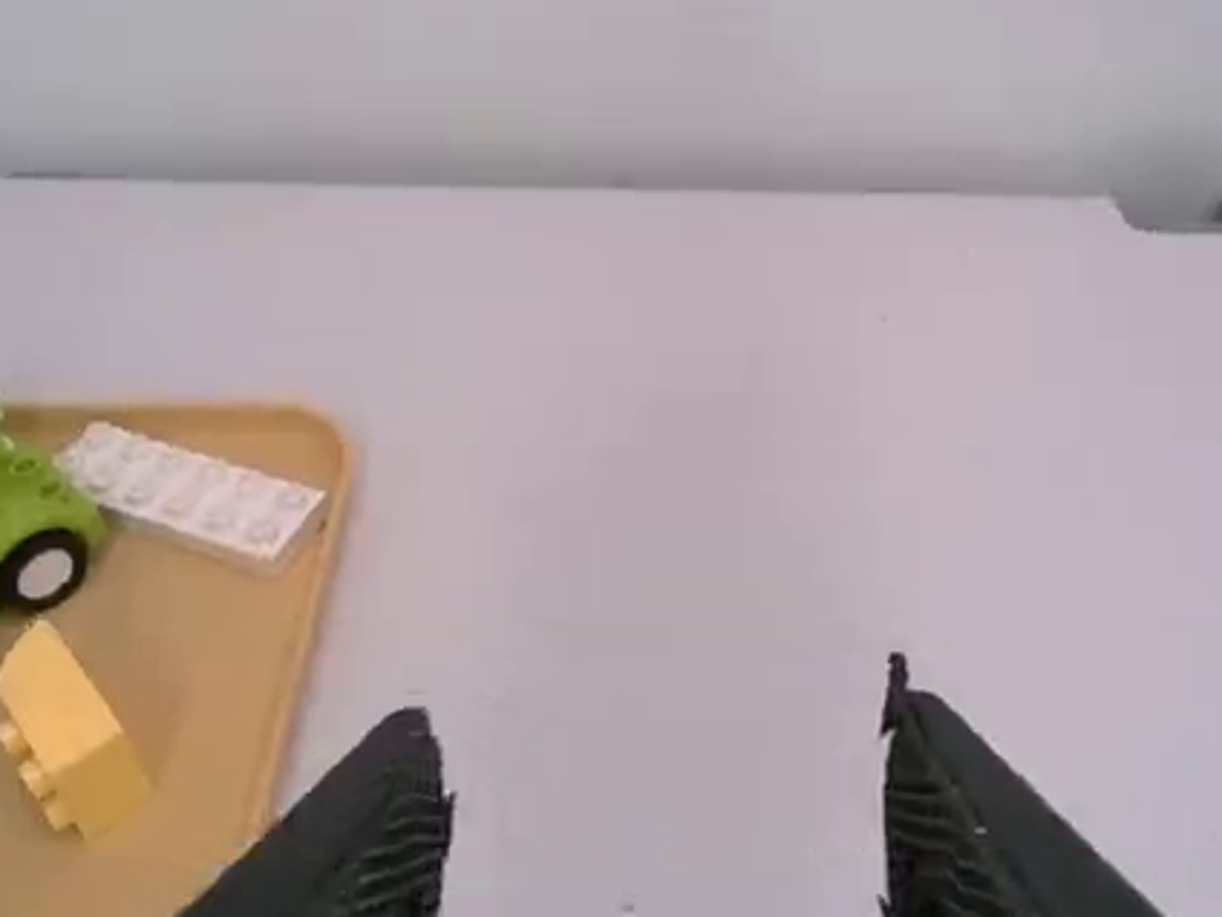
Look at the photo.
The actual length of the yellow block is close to 5.5 cm.
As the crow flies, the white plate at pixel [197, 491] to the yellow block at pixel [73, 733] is 10.7 cm.
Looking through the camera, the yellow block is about 28.3 cm away.
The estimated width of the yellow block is 2.8 cm.
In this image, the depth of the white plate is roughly 37.7 cm.
